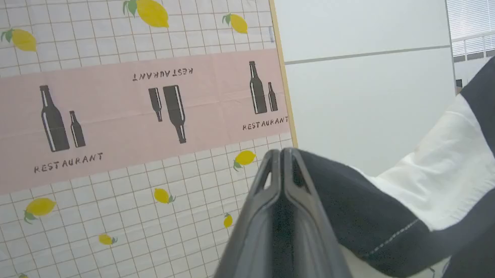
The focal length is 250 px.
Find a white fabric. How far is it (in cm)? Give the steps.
Location: (443, 176)
Opposite edges: (420, 143), (473, 205)
Span in pixels = sqrt((473 - 420)^2 + (205 - 143)^2) = 82 px
Actual span ≈ 6.3 cm
Depth = focal length * actual span / span in pixels = 250 * 6.3 / 82 = 19.2 cm
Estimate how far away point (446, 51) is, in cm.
148.2
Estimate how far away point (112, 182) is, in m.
0.729
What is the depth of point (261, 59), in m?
0.862
